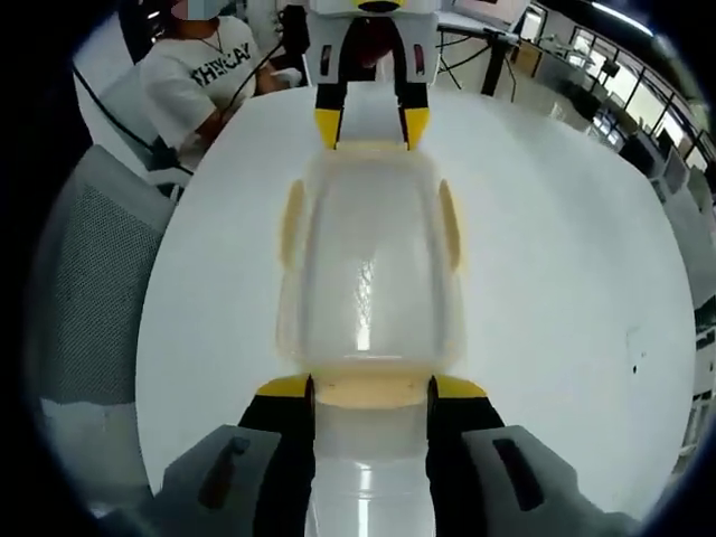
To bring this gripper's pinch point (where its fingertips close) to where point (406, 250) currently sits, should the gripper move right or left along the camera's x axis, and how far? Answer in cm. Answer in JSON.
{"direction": "right", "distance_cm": 2.1}

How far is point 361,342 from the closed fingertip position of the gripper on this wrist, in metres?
0.04

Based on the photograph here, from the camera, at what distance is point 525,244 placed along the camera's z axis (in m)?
0.19

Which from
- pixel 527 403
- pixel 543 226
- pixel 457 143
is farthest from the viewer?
pixel 457 143

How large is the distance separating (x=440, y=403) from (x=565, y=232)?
9.93 inches

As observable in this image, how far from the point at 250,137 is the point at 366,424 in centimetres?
37.1

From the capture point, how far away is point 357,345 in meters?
0.16

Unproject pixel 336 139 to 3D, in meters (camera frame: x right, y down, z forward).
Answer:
(-0.026, -0.112, 0.174)

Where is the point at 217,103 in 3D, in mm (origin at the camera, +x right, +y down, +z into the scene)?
(-359, -407, 372)

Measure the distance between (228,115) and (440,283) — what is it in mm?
588

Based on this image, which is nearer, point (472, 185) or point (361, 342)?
point (361, 342)

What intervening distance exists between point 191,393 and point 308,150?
0.928 feet

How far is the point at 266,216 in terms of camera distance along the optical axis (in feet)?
0.69

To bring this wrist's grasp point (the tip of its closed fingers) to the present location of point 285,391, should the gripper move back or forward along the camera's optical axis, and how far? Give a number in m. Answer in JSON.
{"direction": "back", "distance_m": 0.041}

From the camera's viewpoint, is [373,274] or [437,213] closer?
[373,274]

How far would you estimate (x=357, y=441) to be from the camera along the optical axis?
0.448 feet

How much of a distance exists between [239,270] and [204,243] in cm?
6.4

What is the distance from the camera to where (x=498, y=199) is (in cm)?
21.3

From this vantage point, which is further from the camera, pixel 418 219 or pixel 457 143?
pixel 457 143

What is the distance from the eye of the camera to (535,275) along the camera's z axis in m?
0.18

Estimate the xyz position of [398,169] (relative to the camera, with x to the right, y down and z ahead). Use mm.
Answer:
(32, -106, 224)

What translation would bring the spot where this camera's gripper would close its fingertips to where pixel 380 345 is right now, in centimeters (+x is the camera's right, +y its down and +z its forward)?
(-0.2, -0.5, 3.3)

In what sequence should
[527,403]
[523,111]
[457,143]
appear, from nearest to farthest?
[527,403]
[457,143]
[523,111]

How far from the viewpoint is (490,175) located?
8.97 inches

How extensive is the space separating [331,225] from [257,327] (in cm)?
10.2

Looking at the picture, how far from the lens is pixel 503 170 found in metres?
0.23

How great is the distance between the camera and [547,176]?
0.767ft
